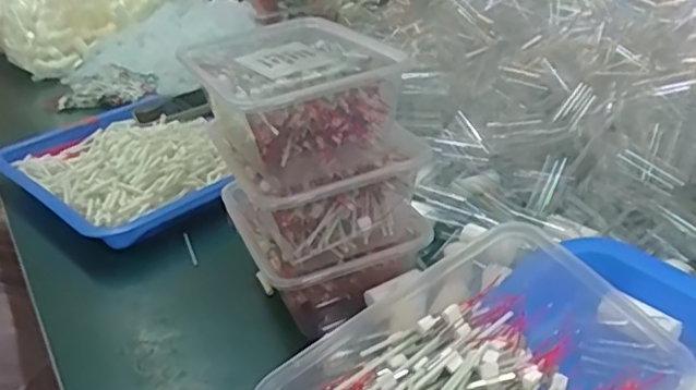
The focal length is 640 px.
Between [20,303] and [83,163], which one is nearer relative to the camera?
[83,163]

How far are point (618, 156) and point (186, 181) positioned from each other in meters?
0.404

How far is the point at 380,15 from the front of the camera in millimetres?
1137

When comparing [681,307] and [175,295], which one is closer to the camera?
[681,307]

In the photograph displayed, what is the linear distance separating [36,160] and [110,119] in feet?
0.404

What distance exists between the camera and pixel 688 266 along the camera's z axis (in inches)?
17.46

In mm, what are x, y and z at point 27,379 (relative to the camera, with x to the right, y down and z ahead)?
(-426, 246, 852)

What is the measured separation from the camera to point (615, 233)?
47.1 centimetres

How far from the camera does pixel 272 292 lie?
50.3 cm

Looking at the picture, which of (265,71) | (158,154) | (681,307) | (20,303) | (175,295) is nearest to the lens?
(681,307)

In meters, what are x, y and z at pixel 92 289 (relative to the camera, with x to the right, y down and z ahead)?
(-0.217, 0.080, 0.544)

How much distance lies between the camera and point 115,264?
0.568m

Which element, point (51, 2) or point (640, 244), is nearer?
point (640, 244)

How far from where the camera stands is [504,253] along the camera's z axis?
0.459m

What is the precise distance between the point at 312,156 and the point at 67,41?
1.014m

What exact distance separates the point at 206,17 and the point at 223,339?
907 millimetres

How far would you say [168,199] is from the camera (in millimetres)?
632

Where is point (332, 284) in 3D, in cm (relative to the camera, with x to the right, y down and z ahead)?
(-1.2, 6.6, 46.9)

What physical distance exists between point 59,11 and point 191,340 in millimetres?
1154

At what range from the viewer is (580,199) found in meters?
0.511

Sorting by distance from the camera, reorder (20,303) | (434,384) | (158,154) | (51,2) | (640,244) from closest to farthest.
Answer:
1. (434,384)
2. (640,244)
3. (158,154)
4. (20,303)
5. (51,2)

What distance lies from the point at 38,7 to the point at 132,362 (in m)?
1.059

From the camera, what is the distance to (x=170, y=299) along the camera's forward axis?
1.697ft
